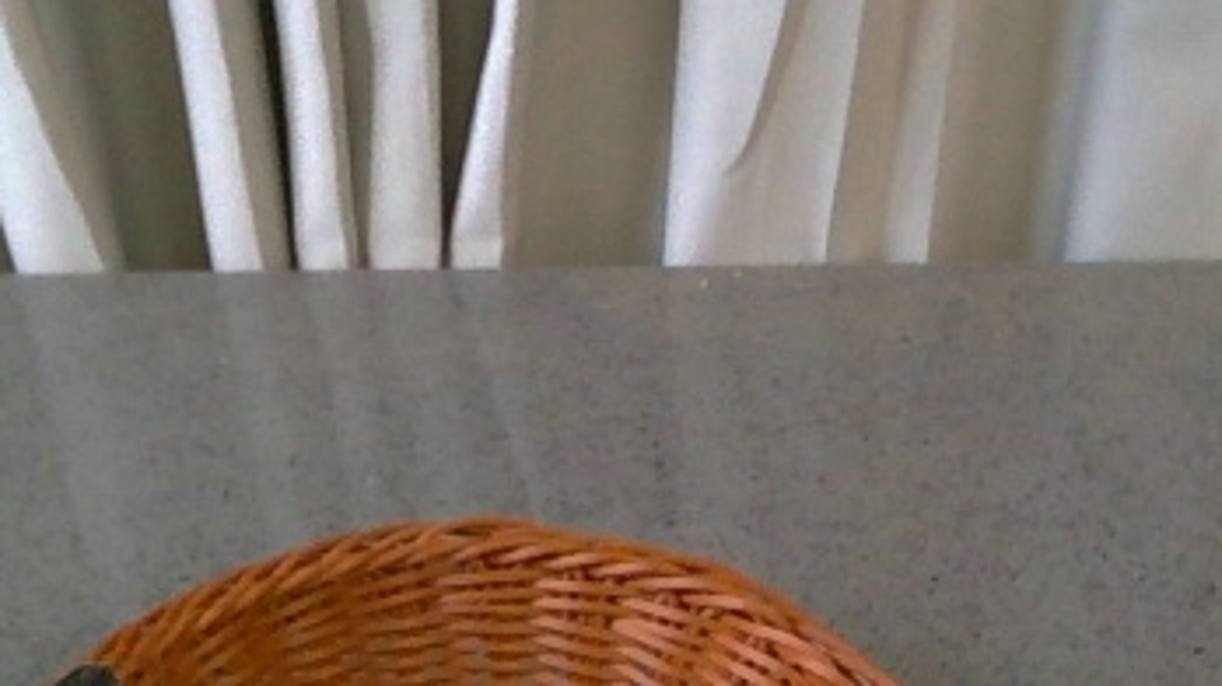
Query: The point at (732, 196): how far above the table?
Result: About 4.1 cm.
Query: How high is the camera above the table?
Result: About 30.1 cm.
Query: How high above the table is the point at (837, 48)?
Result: About 11.1 cm.
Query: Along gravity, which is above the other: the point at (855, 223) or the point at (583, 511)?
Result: The point at (855, 223).
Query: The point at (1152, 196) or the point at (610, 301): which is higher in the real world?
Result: The point at (1152, 196).
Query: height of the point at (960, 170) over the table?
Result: About 4.5 cm.
